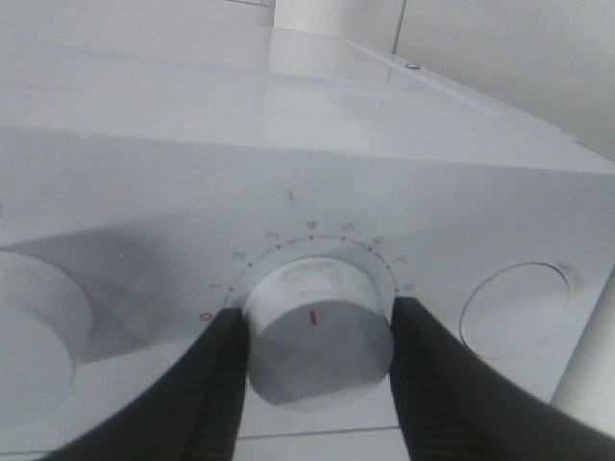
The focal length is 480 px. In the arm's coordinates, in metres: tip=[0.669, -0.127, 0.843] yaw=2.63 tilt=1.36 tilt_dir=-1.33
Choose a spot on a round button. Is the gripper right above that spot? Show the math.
Round button: pixel (321, 348)
Going straight down, the gripper lands at: (309, 337)
Error right in the image ≈ 0.008 m
Error up in the image ≈ -0.005 m
Image right, in the arm's axes = (cos(yaw), sin(yaw)) = (cos(2.63), sin(2.63)) = (-0.872, 0.490)
Image up, in the arm's axes = (-sin(yaw), cos(yaw)) = (-0.490, -0.872)
Move = error right × image right + error up × image up = 0.008 × (-0.872, 0.490) + (-0.005) × (-0.490, -0.872) = (-0.005, 0.008) m
Target = tip + move = (0.669, -0.127) + (-0.005, 0.008) = (0.664, -0.119) m
Length of the move = √((-0.005)² + 0.008²) = 0.009 m
Lined up (within 0.02 m)? 0.009 < 0.02, so yes
